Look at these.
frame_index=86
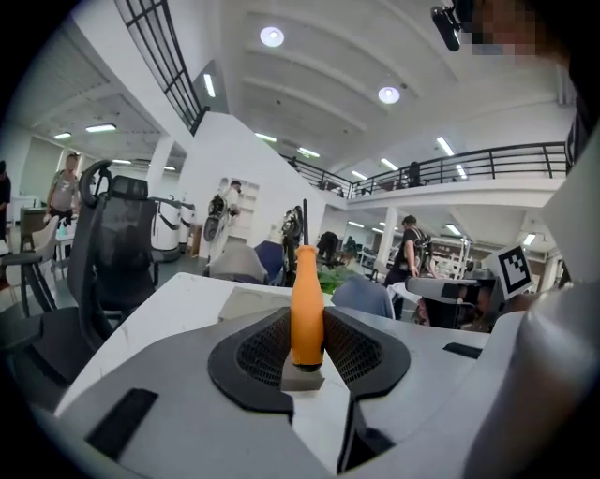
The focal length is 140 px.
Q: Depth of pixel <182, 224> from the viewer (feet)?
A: 7.4 feet
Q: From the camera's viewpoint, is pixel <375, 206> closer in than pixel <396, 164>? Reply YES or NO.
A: YES
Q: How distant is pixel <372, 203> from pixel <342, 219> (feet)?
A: 6.5 feet
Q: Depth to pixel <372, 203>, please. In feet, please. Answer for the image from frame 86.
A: 14.6 feet
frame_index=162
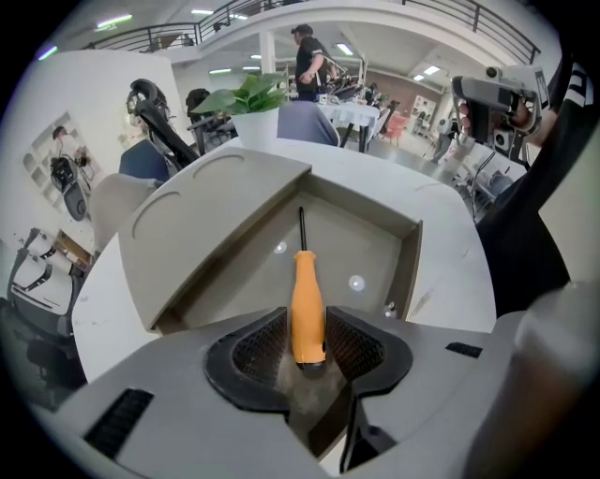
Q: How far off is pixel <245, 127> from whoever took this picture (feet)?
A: 0.8 feet
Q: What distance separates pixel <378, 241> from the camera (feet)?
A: 0.5 feet
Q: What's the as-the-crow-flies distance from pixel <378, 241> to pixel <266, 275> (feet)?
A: 0.4 feet
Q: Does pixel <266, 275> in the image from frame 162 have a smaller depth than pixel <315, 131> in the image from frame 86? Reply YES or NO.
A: YES
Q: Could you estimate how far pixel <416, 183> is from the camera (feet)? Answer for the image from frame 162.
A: 0.8 feet
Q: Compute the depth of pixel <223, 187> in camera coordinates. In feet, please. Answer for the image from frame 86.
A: 9.4 feet
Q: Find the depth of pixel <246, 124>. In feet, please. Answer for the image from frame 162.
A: 0.8 feet
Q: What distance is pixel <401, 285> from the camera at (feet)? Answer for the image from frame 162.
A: 0.4 feet
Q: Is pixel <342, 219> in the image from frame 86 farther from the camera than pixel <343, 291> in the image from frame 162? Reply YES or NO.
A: YES
